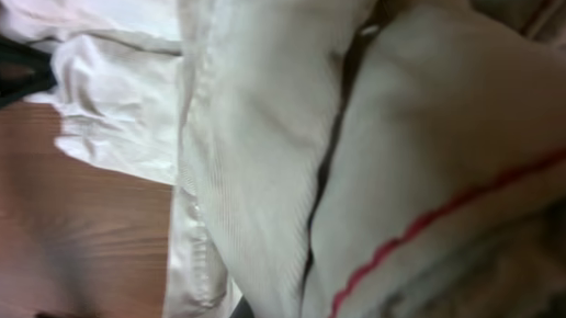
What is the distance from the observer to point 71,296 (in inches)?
22.79

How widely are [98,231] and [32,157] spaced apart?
0.127 metres

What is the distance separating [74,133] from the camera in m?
0.404

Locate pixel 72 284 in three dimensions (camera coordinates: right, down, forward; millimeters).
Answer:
(-315, 189, 563)

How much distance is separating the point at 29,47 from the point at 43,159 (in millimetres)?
172

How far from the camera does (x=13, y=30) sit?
0.389 m

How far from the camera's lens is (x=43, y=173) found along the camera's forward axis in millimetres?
480

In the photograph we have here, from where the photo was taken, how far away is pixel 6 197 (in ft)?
1.791

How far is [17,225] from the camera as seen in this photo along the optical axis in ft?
1.856

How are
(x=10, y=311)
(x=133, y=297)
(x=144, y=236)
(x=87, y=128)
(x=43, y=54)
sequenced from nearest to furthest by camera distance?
1. (x=43, y=54)
2. (x=87, y=128)
3. (x=144, y=236)
4. (x=133, y=297)
5. (x=10, y=311)

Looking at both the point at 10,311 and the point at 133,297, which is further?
the point at 10,311

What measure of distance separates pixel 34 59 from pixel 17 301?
1.753ft

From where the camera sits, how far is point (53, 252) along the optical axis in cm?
55.1

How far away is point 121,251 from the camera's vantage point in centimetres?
47.2

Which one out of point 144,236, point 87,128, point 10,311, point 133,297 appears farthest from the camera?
point 10,311

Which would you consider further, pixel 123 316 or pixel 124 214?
pixel 123 316

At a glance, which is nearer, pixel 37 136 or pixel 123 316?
pixel 37 136

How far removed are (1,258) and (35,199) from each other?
0.691ft

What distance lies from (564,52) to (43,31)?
1.456 ft

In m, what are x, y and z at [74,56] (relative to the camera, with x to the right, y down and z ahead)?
(-0.199, -0.099, 0.349)

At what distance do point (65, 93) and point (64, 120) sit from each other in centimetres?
4.9

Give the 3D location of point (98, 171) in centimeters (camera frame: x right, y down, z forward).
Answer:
(-21.4, 1.4, 42.9)

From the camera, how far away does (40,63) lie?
1.165 feet
